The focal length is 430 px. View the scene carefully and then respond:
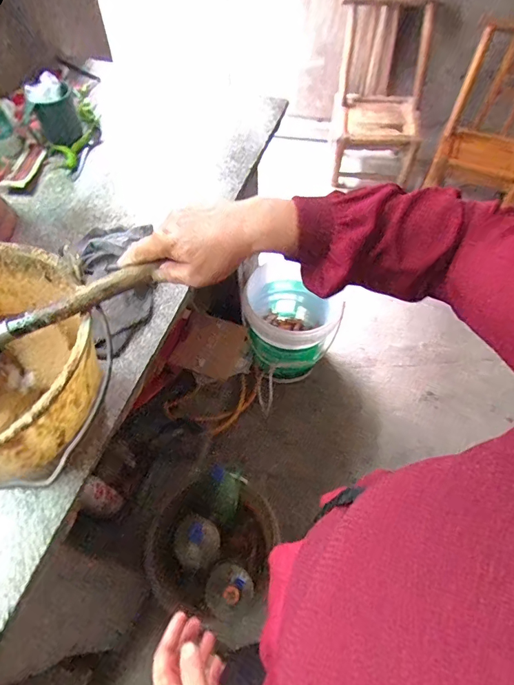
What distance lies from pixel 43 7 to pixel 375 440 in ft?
4.903

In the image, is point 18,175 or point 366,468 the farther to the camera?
point 366,468

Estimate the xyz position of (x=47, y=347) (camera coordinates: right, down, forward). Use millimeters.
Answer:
(-280, 7, 571)

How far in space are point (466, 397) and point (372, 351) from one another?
347 millimetres

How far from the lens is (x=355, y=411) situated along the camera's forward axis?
1.473 m

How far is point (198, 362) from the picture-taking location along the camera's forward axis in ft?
4.420

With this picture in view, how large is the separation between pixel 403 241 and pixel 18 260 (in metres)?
0.432

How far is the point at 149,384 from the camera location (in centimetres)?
130.0

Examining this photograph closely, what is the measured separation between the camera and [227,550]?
1133mm

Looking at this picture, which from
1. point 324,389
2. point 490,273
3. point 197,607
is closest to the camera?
point 490,273

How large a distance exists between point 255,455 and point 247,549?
30.0cm

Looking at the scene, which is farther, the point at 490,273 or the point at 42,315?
the point at 42,315

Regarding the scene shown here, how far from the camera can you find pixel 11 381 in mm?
542

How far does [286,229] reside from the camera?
35.2 centimetres

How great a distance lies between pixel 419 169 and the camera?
2164 mm

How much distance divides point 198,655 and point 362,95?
6.891 ft

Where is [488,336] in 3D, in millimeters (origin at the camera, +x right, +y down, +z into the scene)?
(189, -5, 349)

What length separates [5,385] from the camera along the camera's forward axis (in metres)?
0.538

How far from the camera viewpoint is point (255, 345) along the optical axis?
4.476 ft

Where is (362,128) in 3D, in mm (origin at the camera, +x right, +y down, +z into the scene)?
(477, -965, 1926)

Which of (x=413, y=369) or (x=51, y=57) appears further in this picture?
(x=413, y=369)

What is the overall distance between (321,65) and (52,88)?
57.52 inches

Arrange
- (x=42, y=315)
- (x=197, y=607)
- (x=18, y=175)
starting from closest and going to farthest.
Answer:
1. (x=42, y=315)
2. (x=18, y=175)
3. (x=197, y=607)
